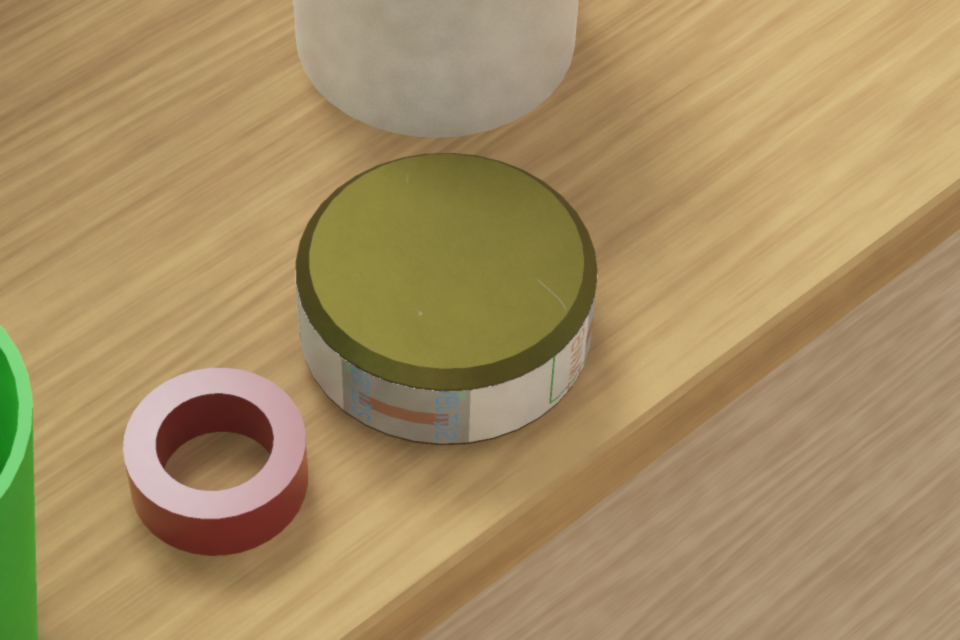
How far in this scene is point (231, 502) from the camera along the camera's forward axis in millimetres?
583

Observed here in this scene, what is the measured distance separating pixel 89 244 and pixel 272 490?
11.8 cm

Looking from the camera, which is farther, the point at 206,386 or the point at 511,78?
the point at 511,78

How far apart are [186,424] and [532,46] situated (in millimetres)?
161

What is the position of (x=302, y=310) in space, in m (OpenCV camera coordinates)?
(-0.049, -0.003, 0.610)

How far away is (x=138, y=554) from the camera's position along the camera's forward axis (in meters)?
0.594

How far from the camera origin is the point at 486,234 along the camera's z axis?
62.0 cm

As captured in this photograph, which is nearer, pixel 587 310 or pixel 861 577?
pixel 587 310

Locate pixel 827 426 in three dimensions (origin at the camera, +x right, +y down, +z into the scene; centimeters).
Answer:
(24.0, 7.3, 151.4)

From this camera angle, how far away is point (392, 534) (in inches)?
23.63

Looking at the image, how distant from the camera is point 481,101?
26.72 inches

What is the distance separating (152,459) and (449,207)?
0.111 m

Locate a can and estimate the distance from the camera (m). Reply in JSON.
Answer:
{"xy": [445, 298], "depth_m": 0.606}

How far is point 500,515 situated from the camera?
605 mm

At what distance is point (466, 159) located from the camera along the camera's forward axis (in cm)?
63.7

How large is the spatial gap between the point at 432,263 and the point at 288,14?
0.144m

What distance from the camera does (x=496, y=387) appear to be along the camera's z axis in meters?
0.595

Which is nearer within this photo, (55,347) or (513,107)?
(55,347)
